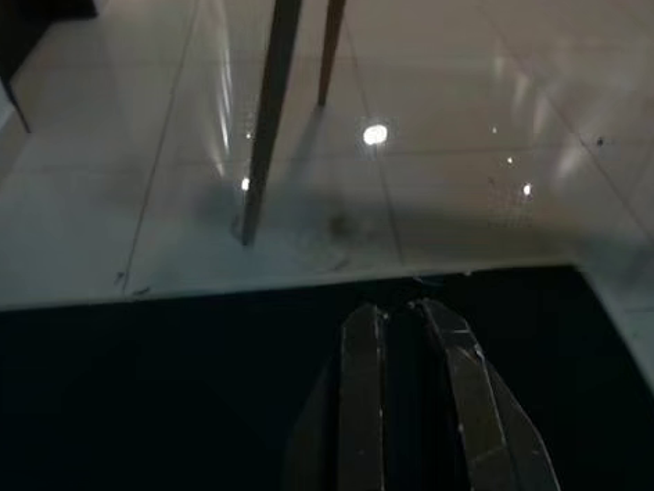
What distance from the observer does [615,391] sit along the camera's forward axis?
912 millimetres

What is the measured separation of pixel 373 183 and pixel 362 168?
61 millimetres

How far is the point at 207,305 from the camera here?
102.1 cm

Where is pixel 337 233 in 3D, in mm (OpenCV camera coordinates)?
(23, -24, 1169)

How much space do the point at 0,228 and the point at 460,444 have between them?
4.170 ft

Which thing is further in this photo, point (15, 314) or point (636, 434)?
point (15, 314)

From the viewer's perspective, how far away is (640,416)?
0.880m

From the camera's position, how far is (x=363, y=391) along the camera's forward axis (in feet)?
0.262

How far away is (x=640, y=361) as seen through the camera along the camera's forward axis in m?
0.955

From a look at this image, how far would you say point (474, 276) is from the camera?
1.087 metres

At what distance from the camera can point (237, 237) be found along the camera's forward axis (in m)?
1.150

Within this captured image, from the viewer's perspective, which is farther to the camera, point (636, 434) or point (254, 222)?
point (254, 222)

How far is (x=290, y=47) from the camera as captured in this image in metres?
0.942

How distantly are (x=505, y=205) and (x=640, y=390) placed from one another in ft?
1.591

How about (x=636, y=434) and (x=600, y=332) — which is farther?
(x=600, y=332)

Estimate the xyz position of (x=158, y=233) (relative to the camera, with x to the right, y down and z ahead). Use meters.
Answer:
(-0.334, -0.024, 1.155)

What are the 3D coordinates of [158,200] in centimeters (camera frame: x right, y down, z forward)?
(-35.5, -9.6, 122.8)

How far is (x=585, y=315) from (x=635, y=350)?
0.101 meters

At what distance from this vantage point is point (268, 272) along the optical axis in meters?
1.085

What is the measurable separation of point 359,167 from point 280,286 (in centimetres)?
41.5

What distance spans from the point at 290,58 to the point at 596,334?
72.1 cm
